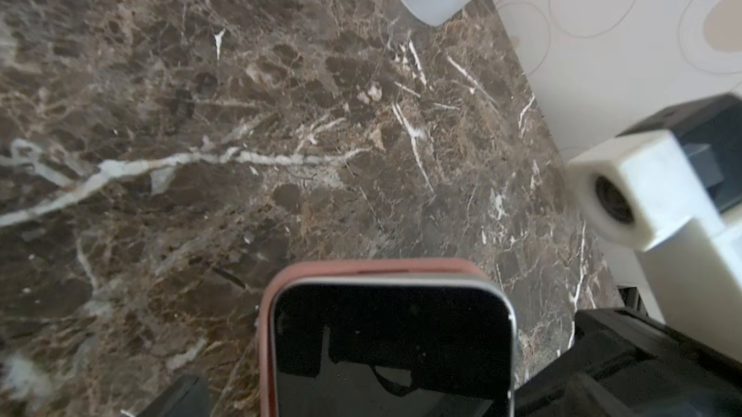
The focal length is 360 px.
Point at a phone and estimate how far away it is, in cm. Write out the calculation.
Location: (426, 322)
Edge pixels: (261, 386), (513, 386)
Size in pixels = 513 − 261 = 252 px
True size ≈ 7.0 cm
Depth = focal length × true size / size in pixels = 360 × 7.0 / 252 = 10.0 cm
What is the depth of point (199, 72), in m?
0.18
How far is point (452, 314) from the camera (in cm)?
9.9
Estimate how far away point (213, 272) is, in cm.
15.8
